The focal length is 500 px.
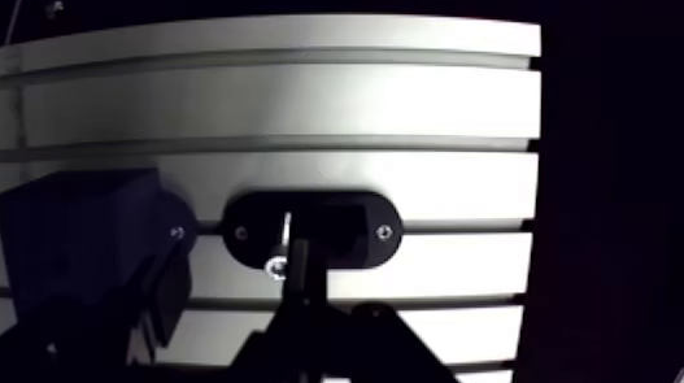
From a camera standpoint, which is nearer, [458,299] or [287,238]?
[287,238]

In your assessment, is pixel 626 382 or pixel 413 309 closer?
pixel 413 309

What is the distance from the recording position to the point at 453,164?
0.288 metres

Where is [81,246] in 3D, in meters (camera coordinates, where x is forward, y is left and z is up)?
(0.219, 0.128, -0.026)

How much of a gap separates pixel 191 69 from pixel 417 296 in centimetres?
19.4

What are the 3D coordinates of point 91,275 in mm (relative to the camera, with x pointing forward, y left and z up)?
(222, 124, -41)

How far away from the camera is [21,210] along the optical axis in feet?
0.704

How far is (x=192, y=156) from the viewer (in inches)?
11.14

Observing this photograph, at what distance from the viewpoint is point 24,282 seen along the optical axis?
0.222 m

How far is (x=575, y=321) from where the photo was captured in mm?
1298

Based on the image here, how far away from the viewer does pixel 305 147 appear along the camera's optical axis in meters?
0.291

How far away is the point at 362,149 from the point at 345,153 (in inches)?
0.39

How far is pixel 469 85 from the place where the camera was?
10.97 inches

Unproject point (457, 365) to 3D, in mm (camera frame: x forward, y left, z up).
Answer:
(321, -80, -119)

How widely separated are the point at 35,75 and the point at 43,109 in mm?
26

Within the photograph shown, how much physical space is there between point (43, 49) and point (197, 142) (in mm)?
122

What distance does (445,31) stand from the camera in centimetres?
27.2

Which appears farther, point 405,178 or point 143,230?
point 405,178

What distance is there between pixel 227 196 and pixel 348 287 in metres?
0.091

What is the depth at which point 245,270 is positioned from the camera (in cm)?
29.7

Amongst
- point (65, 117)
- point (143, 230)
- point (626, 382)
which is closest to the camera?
point (143, 230)

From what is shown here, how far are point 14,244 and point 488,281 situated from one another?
278mm

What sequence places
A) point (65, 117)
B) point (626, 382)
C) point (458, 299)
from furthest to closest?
point (626, 382)
point (458, 299)
point (65, 117)
